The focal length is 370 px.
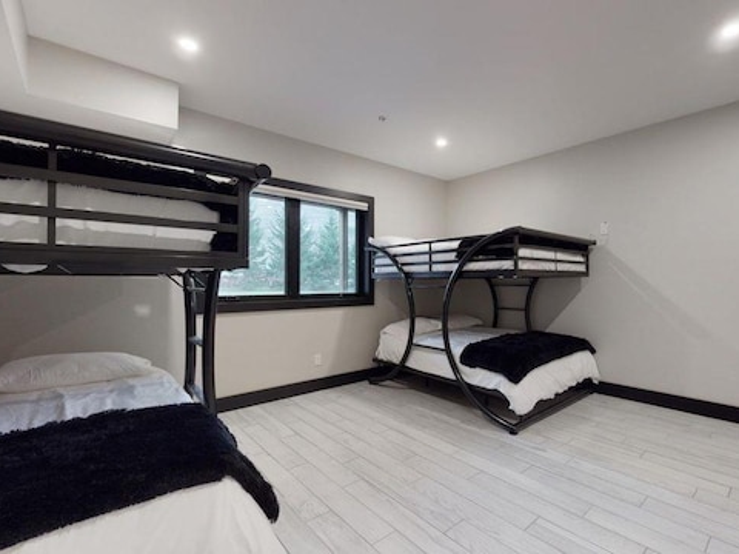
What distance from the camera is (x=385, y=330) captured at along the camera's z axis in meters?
3.68

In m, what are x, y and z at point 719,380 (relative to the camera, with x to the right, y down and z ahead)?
(2.59, 0.77, 2.40)

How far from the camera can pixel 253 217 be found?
3326 mm

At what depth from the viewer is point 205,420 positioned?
1.45m

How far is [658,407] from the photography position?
2.71 m

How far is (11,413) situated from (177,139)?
200 cm

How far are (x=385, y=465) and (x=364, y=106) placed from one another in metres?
2.45

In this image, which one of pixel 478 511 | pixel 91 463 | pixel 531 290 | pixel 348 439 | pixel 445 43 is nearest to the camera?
pixel 91 463

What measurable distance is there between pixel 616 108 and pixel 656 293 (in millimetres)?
1503

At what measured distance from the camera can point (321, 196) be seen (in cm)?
356

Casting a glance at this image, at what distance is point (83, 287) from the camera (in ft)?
8.67

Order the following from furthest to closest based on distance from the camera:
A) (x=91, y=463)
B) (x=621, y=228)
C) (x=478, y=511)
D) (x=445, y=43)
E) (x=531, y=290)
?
(x=531, y=290) > (x=621, y=228) > (x=445, y=43) > (x=478, y=511) > (x=91, y=463)

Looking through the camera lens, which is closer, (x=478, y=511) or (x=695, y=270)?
(x=478, y=511)

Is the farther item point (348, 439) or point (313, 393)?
point (313, 393)

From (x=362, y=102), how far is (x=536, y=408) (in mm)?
2604

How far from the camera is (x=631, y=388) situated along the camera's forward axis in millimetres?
2885

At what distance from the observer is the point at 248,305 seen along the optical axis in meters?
3.17

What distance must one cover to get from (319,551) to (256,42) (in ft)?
8.13

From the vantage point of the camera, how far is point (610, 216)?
306 centimetres

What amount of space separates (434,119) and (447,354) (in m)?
1.90

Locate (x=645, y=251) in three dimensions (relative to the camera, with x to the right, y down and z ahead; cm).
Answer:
(233, -21, 282)

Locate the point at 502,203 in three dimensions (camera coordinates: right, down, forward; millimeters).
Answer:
(1526, -824, 3989)

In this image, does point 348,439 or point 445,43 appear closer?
point 445,43
